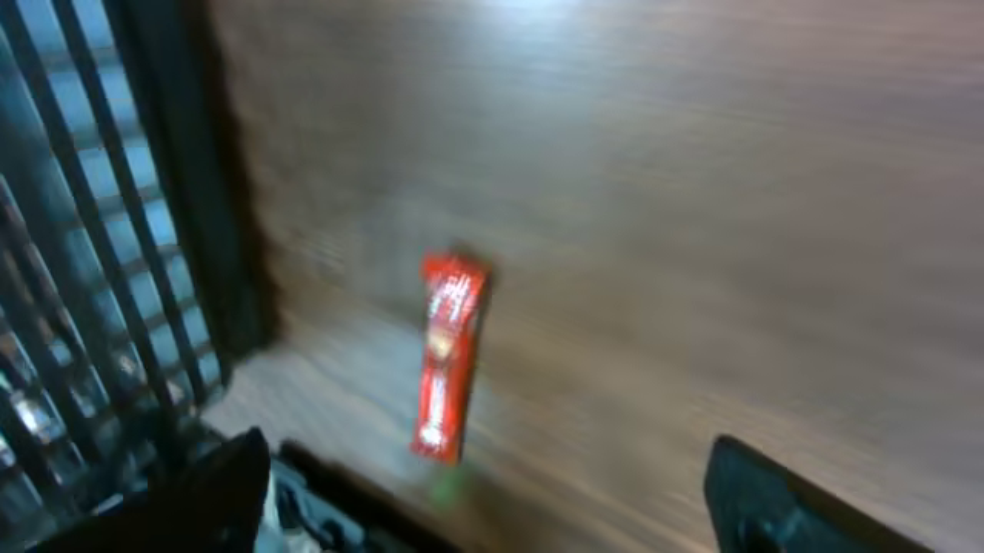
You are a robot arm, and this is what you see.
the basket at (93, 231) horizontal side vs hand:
left
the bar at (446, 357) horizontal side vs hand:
left
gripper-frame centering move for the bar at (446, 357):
0.02 metres left, 0.08 metres down
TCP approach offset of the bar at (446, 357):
0.15 metres
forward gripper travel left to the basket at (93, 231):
0.17 metres
